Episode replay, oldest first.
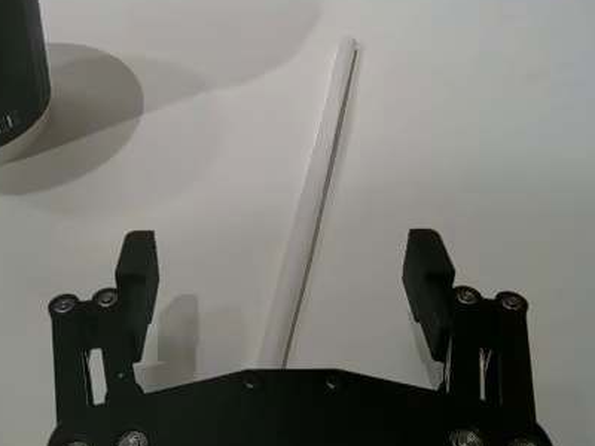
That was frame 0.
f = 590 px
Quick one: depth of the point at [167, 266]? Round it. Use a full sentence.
The point at [167, 266] appears at a camera distance of 0.21 metres.
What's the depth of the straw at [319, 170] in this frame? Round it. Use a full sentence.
Relative to the camera, the straw at [319, 170] sits at a depth of 0.24 metres.
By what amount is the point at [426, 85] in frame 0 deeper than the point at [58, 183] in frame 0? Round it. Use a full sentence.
The point at [426, 85] in frame 0 is more remote from the camera than the point at [58, 183] in frame 0 by 0.06 metres.
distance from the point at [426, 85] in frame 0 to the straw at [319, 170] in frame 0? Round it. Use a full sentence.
The vector from the point at [426, 85] in frame 0 to the straw at [319, 170] in frame 0 has a length of 0.08 metres.
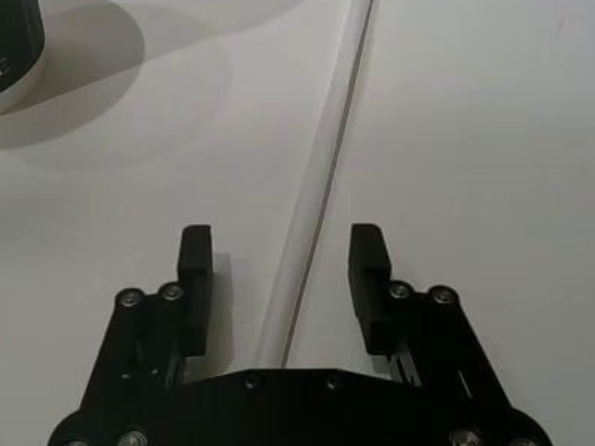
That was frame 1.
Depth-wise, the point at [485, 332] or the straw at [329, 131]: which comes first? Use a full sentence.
Of the point at [485, 332] and the straw at [329, 131], nearest the camera position is the point at [485, 332].
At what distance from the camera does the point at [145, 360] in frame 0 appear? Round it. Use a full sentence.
In camera coordinates, the point at [145, 360] in frame 0 has a depth of 0.19 metres.
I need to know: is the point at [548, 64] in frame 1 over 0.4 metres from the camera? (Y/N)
N
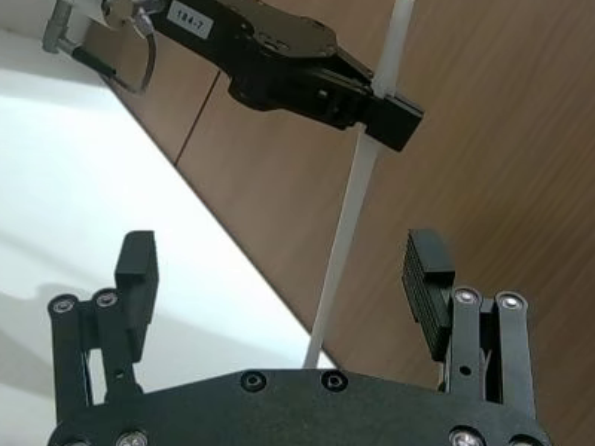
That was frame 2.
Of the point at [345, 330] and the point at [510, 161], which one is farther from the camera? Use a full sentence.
Of the point at [510, 161] and the point at [345, 330], the one farther from the camera is the point at [345, 330].
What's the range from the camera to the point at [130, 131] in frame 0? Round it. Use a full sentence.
The distance between the lens and the point at [130, 131] in frame 0 is 0.24 metres.
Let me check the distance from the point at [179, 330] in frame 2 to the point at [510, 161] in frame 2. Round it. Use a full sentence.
The direct distance between the point at [179, 330] in frame 2 and the point at [510, 161] in frame 2 works out to 0.33 metres.
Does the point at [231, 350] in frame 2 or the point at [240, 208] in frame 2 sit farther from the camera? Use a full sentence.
Of the two, the point at [231, 350] in frame 2 and the point at [240, 208] in frame 2, the farther is the point at [240, 208] in frame 2.
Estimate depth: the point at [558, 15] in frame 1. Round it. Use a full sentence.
The point at [558, 15] in frame 1 sits 0.27 metres from the camera.
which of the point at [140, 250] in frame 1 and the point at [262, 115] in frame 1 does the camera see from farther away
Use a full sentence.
Looking at the point at [140, 250] in frame 1 and the point at [262, 115] in frame 1, the one further back is the point at [262, 115] in frame 1.
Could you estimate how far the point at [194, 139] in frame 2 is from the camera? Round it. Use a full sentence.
The point at [194, 139] in frame 2 lies at roughly 0.91 metres from the camera.
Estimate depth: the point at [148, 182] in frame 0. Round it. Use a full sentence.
The point at [148, 182] in frame 0 is at a depth of 0.23 metres.
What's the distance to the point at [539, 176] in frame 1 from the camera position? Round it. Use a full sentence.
The distance between the lens and the point at [539, 176] in frame 1 is 0.22 metres.
